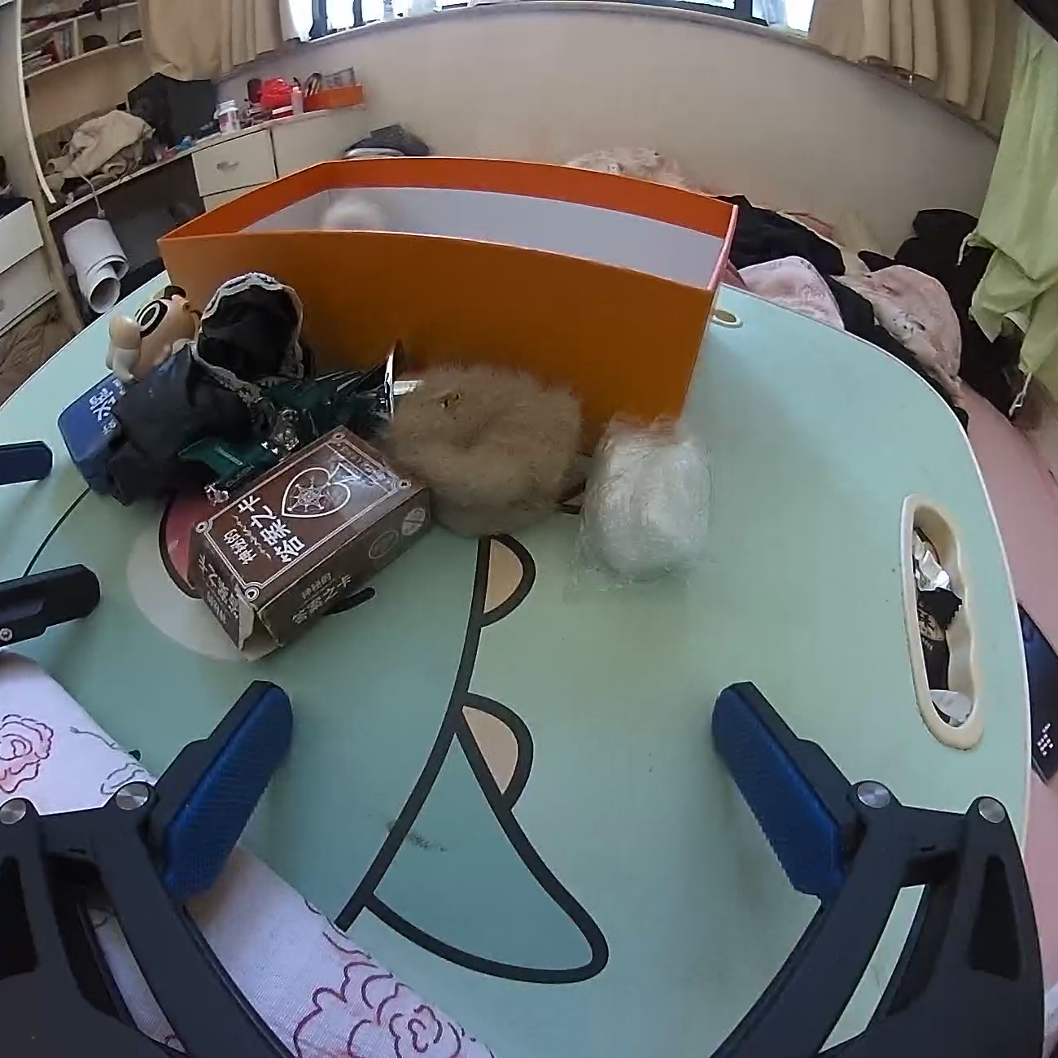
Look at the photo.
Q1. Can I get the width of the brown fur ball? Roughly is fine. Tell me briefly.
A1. The brown fur ball: about 5 cm.

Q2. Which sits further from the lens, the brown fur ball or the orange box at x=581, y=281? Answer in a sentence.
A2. The brown fur ball is the farther one.

